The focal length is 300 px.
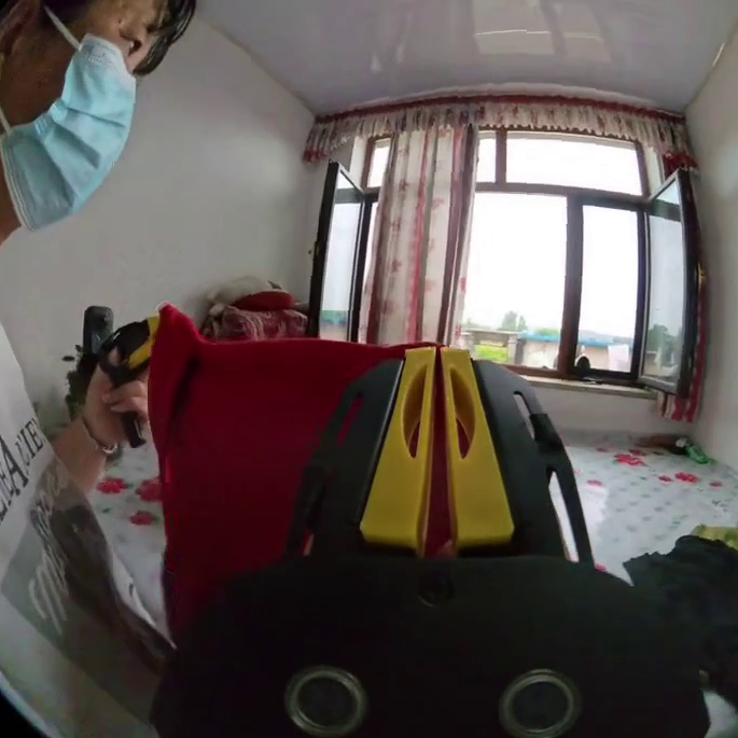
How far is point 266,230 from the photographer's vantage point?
6.730ft

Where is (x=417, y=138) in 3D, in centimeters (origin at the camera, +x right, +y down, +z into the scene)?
(31.2, -182.3, 197.2)

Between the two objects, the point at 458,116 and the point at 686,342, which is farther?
the point at 458,116

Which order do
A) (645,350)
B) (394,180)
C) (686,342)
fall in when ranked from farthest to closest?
(394,180)
(645,350)
(686,342)

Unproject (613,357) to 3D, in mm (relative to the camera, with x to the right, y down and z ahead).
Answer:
(1707, -73, 1677)

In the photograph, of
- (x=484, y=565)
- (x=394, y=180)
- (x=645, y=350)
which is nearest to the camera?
(x=484, y=565)

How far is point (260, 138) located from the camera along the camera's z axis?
179.0 centimetres

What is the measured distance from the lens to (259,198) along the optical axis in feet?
6.325

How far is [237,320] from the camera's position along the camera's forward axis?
1603mm

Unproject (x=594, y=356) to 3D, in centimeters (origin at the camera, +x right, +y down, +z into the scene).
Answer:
(157.4, -8.3, 174.7)

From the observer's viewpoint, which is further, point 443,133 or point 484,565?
point 443,133

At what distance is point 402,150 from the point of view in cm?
203.5

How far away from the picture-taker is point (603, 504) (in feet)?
2.651

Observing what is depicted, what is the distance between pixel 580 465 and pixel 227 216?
2441 mm

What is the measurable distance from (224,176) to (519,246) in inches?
82.09

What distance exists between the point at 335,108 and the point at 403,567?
3.193m

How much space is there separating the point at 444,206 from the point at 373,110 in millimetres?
1207

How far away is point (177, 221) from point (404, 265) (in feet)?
5.010

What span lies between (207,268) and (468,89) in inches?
90.22

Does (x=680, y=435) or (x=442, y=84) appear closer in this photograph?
(x=680, y=435)

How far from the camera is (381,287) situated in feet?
7.301

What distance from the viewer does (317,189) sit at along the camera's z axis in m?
2.426

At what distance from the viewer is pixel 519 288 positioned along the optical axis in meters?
1.942
